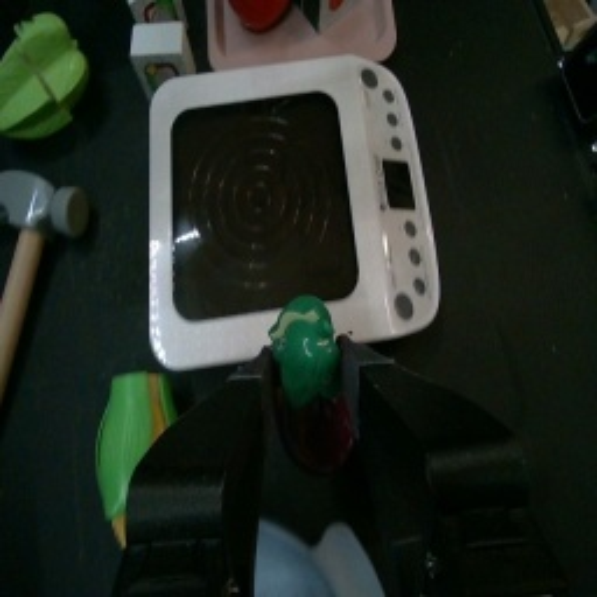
What depth would a depth sensor at the camera report for point (521, 47)? No need to be exact. Answer in a sentence. From where the picture was taken, point (521, 47) is about 294 millimeters away.
Which of point (103, 115) and point (178, 336) is at the greater distance from the camera? Answer in a sentence. For point (103, 115) versus point (178, 336), the deeper object is point (103, 115).
If I drew a straight line from point (521, 47) to point (29, 397), how long would it be? No need to be exact. Answer in a sentence. The vector from point (521, 47) to point (29, 397) has a length of 414 millimeters.
distance camera point (29, 80)
No need to be exact. Answer in a sentence. The range from the camera to point (29, 80) is 249 millimeters.
From this vantage point, how far off is point (127, 360)? No need to be exact. Answer in a sentence. Along the camera's viewing axis, point (127, 360) is 240 millimeters out.
Range to point (29, 397)? No need to be exact. Answer in a sentence. The camera sees point (29, 397) at a depth of 236 millimeters.
